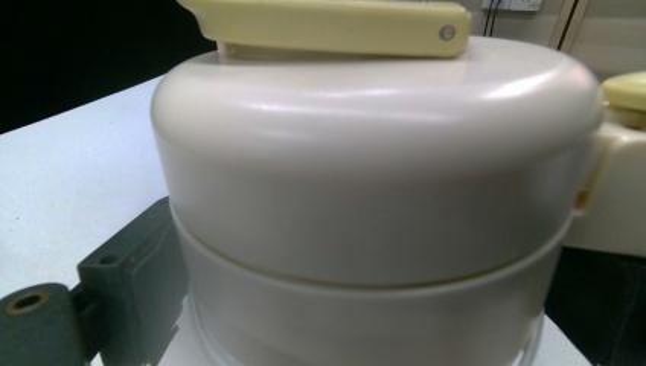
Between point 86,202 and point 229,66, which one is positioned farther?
point 86,202

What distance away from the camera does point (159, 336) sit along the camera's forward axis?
0.234ft

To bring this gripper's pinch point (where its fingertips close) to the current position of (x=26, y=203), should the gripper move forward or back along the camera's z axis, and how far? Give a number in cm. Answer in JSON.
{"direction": "forward", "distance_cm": 11.2}

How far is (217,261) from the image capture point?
0.060 meters

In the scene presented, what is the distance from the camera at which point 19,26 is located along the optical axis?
0.606 meters

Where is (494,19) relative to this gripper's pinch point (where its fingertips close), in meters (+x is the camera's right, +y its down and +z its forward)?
(0.573, -0.559, 0.999)

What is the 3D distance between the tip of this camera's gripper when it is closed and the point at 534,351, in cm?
8.7

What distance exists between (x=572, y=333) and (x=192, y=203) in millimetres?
85

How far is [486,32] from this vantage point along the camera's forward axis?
1.144 metres

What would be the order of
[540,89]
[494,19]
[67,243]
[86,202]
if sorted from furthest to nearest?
[494,19] > [86,202] > [67,243] > [540,89]

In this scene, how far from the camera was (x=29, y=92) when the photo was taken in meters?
0.635

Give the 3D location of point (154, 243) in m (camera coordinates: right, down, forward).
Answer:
(-0.035, 0.013, 0.068)

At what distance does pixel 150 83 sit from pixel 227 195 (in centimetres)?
43.1

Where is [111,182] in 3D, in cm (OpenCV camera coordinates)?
(-15.3, 0.0, 24.0)

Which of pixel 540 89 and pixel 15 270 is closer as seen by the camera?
pixel 540 89

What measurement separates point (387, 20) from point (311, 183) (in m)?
0.029

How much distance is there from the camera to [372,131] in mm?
44

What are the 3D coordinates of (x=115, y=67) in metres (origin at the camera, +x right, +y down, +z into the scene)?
(-0.472, -0.261, 0.748)

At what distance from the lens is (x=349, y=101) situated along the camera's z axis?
0.046 metres

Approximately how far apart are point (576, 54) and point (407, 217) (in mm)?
1368

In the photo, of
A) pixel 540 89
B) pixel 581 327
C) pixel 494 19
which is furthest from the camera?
pixel 494 19

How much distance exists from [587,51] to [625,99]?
1.331 meters

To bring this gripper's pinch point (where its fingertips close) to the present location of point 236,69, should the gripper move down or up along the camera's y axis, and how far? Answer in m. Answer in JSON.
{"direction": "up", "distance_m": 0.026}

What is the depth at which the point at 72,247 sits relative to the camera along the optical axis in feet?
0.619

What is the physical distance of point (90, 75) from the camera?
2.335 ft

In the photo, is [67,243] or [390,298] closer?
[390,298]
